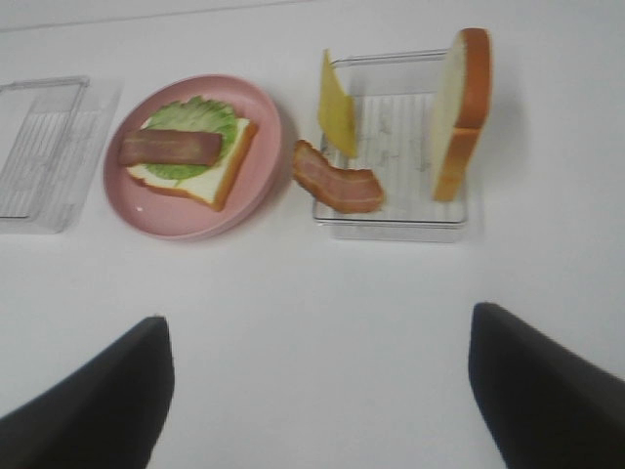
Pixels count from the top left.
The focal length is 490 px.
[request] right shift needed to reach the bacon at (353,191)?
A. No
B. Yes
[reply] B
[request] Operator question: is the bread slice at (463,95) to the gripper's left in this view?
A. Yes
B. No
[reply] B
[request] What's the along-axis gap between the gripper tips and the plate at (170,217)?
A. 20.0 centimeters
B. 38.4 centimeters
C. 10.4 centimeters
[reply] B
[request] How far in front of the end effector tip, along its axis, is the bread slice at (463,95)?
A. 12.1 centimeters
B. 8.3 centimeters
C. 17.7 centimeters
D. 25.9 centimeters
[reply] D
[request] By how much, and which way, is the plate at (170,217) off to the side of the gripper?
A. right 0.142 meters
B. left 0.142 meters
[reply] B
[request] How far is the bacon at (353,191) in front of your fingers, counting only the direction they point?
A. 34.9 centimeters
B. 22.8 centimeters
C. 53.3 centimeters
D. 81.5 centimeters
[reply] A
